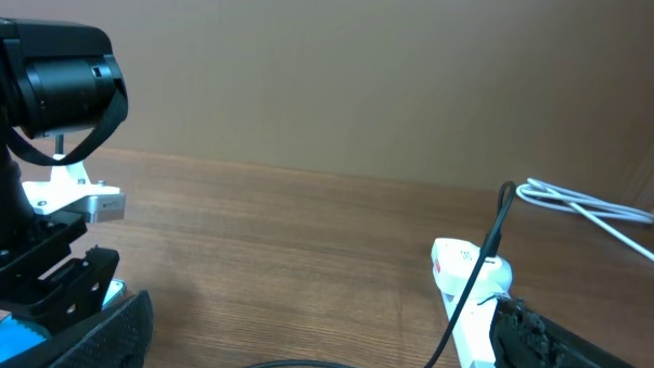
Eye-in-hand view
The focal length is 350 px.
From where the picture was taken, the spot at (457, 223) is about 520 millimetres away.
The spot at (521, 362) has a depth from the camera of 83 millimetres.
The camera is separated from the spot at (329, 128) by 609 millimetres.
